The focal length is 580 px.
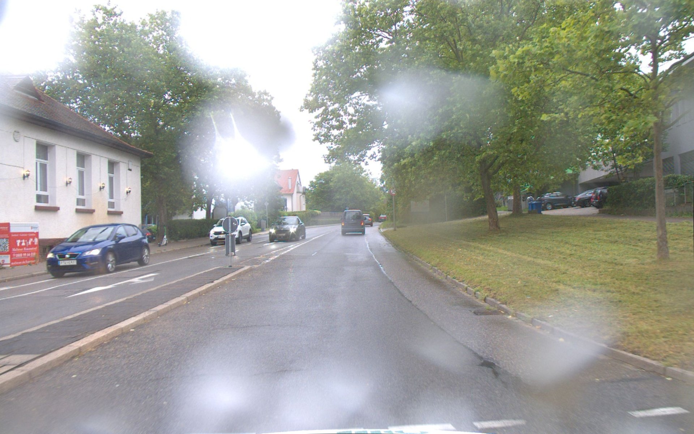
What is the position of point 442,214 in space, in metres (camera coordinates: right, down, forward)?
(8.80, 0.07, 57.13)

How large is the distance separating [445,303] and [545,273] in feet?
11.1

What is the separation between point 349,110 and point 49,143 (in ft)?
40.7

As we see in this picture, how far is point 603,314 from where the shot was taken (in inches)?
310

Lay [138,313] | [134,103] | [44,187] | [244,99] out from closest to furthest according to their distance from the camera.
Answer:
[138,313], [44,187], [134,103], [244,99]

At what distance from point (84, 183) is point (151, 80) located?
39.3 ft

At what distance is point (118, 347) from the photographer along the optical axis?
21.8 feet

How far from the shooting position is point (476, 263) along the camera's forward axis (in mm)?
15176

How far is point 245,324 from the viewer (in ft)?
26.4

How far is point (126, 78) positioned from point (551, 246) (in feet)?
91.1

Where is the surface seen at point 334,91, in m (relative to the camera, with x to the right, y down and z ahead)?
(-0.90, -5.69, 28.55)

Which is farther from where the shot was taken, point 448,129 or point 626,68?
point 448,129

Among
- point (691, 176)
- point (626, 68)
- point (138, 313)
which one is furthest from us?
point (691, 176)

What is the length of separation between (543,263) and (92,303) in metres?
9.92

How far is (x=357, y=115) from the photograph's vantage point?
26.0 meters

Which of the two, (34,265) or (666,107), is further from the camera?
(34,265)

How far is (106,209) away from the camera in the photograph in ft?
92.6

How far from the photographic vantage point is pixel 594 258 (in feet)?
46.7

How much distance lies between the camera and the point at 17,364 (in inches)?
219

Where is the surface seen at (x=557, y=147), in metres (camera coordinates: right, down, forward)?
(8.85, -2.73, 25.24)

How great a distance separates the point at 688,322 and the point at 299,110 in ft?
80.1

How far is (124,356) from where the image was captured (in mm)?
6292

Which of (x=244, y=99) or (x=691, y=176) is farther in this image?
(x=244, y=99)
